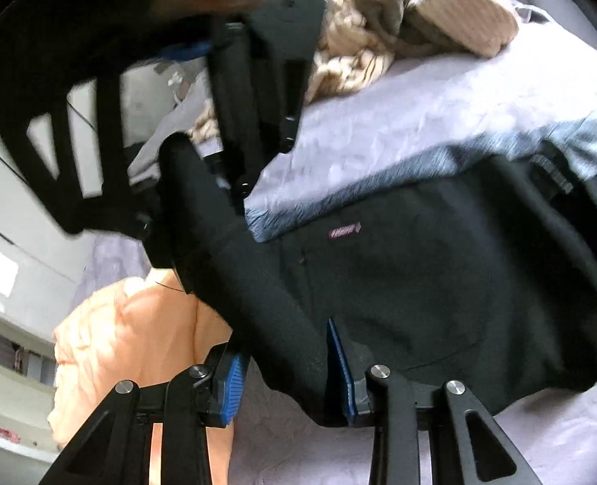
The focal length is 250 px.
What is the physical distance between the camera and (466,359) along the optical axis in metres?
0.102

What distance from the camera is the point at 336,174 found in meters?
0.241

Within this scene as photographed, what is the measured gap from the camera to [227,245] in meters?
0.078

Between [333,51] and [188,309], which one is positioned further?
[333,51]

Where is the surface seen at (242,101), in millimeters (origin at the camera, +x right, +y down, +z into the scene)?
(-22, -56, 88)

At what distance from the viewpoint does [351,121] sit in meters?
0.276

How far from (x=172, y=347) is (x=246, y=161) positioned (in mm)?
179

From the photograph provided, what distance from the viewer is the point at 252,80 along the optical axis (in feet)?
0.282

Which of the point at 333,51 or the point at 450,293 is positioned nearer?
the point at 450,293

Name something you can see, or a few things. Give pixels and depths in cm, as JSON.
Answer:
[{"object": "black pants", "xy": [432, 273], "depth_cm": 13.6}, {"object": "lavender bedspread", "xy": [391, 113], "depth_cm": 25.5}]

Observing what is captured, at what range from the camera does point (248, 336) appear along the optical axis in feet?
0.258

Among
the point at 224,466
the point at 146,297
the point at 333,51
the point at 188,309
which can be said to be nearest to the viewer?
the point at 224,466

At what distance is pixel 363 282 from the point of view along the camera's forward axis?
0.486ft

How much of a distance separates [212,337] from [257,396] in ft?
0.200

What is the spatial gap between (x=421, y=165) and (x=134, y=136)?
6.938 feet

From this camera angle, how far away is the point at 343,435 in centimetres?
11.5

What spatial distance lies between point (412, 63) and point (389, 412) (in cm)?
47.6

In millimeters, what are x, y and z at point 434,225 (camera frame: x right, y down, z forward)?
(91, -12, 152)
